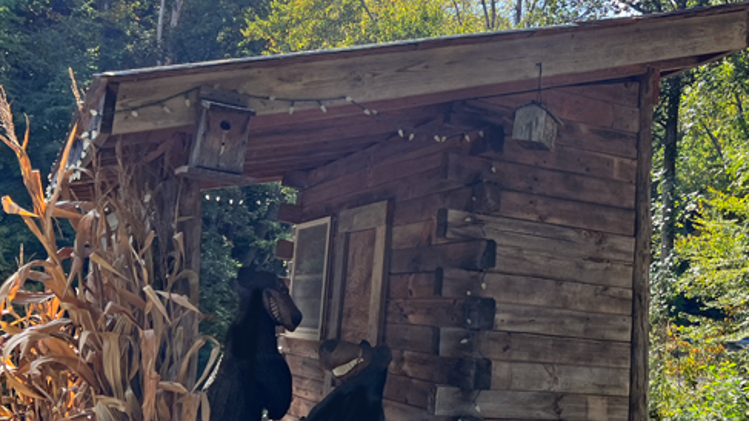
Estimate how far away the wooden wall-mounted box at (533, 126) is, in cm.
381.2
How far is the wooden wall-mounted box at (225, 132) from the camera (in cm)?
302.1
